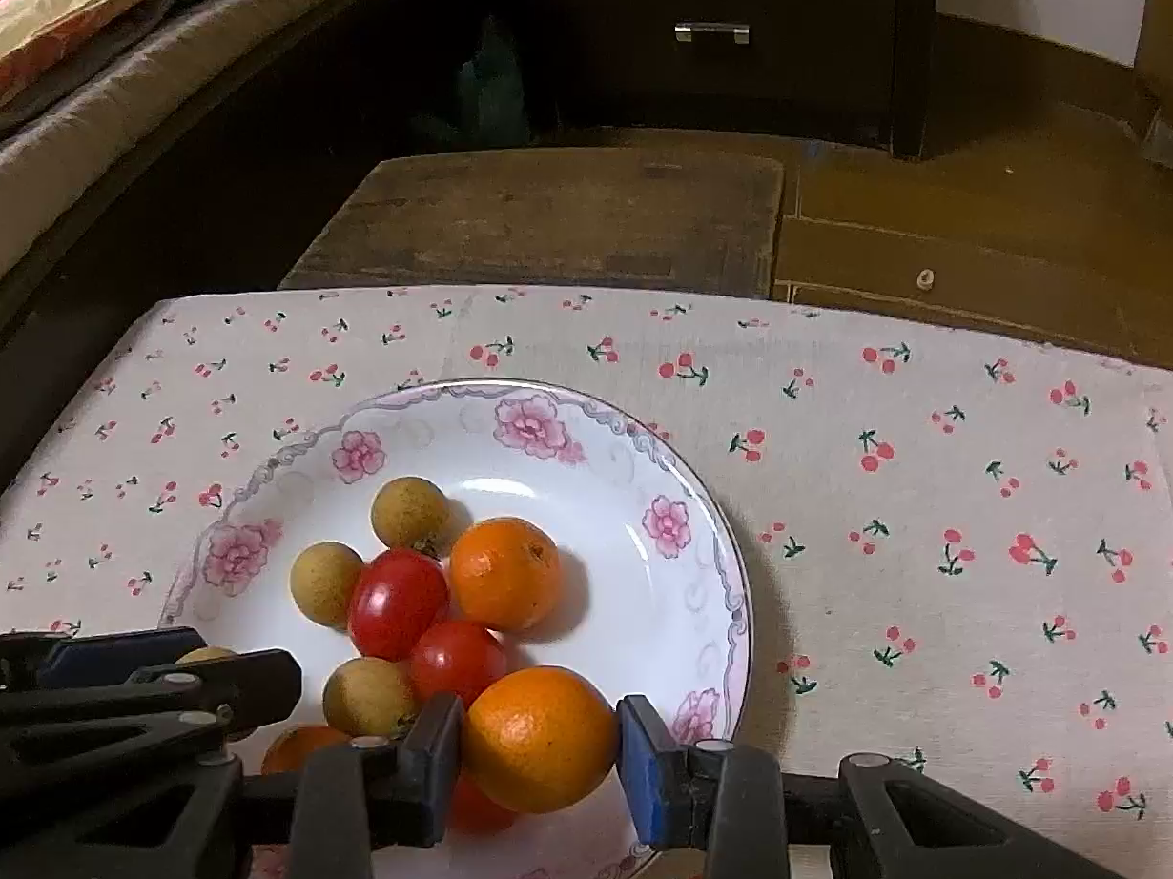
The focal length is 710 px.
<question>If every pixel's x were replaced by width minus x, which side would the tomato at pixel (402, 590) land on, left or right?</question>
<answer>right</answer>
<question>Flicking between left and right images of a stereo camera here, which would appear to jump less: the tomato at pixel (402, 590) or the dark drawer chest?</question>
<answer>the dark drawer chest</answer>
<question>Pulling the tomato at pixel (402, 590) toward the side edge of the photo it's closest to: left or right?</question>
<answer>left</answer>
